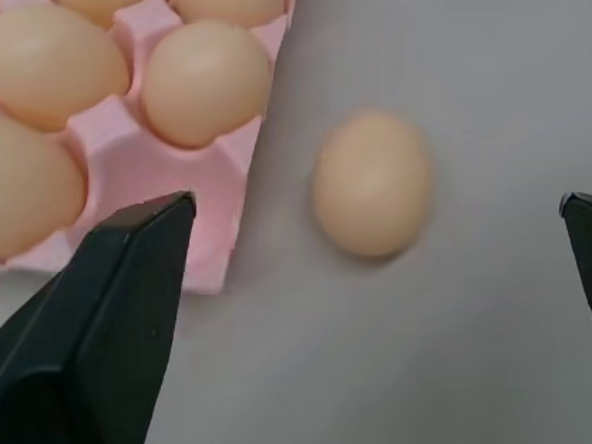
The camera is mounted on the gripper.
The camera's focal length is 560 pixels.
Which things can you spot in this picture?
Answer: Eggs, a pink carton, dark gripper fingers and a grey surface.
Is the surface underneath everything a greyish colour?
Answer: Yes, it's grey.
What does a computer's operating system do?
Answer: It manages the computer's hardware and lets other programs run on it.
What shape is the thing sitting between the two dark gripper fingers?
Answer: It has a rounded, oval shape.
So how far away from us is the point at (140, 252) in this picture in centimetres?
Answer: approx. 7.6 centimetres
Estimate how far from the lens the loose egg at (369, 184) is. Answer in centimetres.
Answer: approx. 15.6 centimetres
